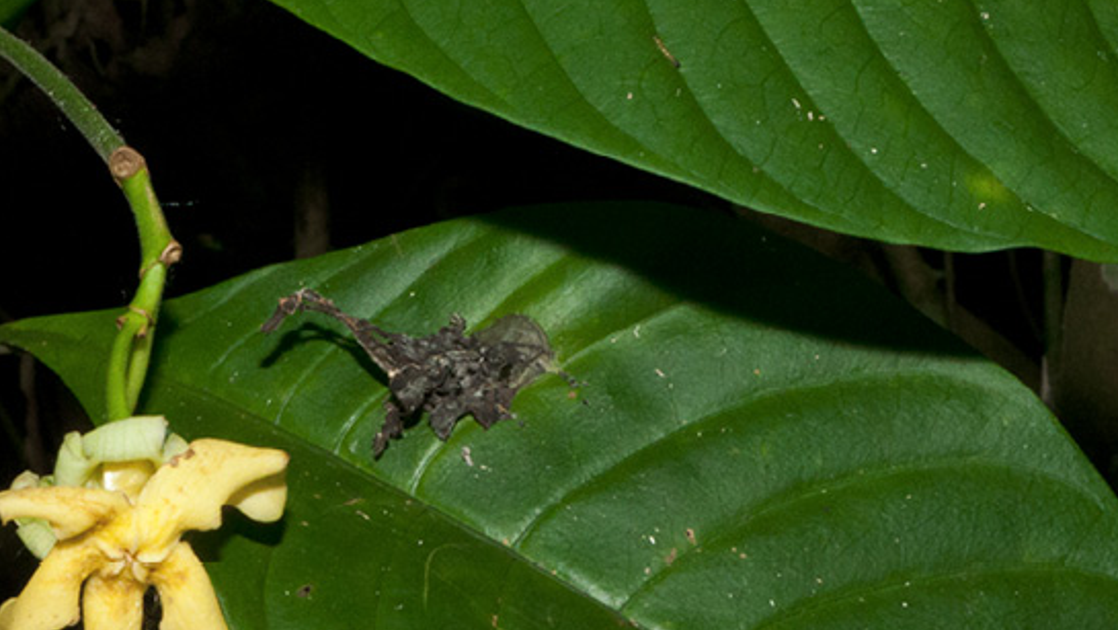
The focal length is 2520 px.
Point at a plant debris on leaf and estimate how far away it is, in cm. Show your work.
Position in the image: (444, 366)
Endpoints: (263, 329), (575, 382)
Size in the image = √((575 - 263)² + (382 - 329)²) = 316 px
Physical size ≈ 4.1 cm
Depth = focal length × physical size / size in the image = 2520 × 4.1 / 316 = 32.7 cm
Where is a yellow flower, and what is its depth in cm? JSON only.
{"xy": [115, 575], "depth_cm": 27.6}
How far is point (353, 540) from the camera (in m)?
0.311
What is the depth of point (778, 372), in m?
0.337
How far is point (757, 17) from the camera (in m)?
0.287
